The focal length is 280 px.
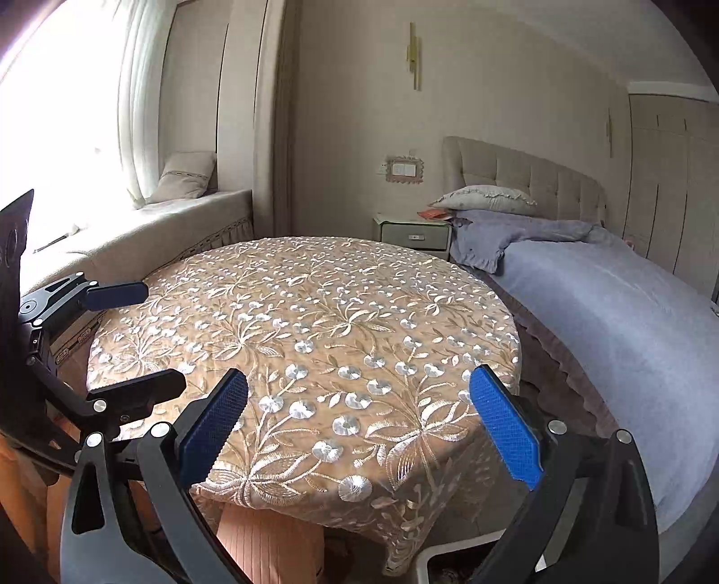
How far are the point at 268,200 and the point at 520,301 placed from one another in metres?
1.275

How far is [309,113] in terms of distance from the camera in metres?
1.604

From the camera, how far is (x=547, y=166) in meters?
1.762

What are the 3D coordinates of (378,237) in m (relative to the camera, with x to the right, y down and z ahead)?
(0.130, -0.372, 1.734)

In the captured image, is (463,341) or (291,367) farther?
(463,341)

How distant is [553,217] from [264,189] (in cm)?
223.1

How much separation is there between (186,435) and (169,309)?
0.431 meters

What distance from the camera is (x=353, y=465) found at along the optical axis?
0.603ft

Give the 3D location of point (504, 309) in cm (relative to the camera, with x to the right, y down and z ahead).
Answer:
(25.9, 2.4, 44.0)

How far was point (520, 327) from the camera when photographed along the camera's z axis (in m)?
1.006

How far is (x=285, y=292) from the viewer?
0.472 meters

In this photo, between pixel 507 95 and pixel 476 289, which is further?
pixel 507 95

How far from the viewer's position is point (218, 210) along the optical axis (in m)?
0.977

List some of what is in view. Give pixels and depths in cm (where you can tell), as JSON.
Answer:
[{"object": "white trash bin", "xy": [450, 553]}, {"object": "nightstand", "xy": [413, 233], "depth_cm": 169.7}, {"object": "bed", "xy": [606, 314]}, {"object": "cushioned window bench", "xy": [148, 229]}]

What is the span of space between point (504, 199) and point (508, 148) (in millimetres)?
728

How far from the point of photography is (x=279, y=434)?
0.689 feet

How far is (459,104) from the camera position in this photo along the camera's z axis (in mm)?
1616

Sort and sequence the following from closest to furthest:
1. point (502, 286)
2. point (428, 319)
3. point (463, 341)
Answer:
point (463, 341) → point (428, 319) → point (502, 286)
